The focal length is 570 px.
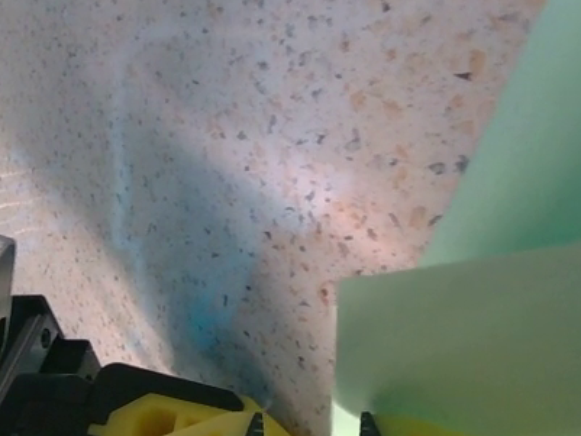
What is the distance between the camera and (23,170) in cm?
31.7

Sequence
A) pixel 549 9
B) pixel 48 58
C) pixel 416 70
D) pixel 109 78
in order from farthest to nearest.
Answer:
pixel 48 58 > pixel 109 78 > pixel 416 70 > pixel 549 9

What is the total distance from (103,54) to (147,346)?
0.12m

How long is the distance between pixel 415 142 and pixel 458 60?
0.68 inches

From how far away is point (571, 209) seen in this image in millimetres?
84

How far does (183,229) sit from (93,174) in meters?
0.07

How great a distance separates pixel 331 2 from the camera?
0.376ft

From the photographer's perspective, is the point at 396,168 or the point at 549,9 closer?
the point at 549,9

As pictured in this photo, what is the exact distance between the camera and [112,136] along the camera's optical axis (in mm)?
214

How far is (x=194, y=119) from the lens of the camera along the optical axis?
16.5 centimetres

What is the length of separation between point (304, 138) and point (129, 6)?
89 millimetres

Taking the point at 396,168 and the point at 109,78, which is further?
the point at 109,78

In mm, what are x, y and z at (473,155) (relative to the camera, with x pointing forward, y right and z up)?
(97, 31, 11)

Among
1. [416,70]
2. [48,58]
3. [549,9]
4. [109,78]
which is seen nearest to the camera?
[549,9]

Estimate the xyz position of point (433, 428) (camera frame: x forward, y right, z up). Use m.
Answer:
(0.080, 0.021, -0.030)

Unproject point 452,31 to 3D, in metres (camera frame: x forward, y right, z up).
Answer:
(0.095, 0.027, 0.031)

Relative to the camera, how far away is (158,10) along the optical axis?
0.17 metres

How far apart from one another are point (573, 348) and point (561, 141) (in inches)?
1.22

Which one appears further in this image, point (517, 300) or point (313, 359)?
point (313, 359)

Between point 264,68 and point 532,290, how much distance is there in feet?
0.27

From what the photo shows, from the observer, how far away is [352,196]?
0.12 metres

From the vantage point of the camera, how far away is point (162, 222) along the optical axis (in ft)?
0.64

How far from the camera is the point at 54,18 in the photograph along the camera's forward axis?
23.2 centimetres
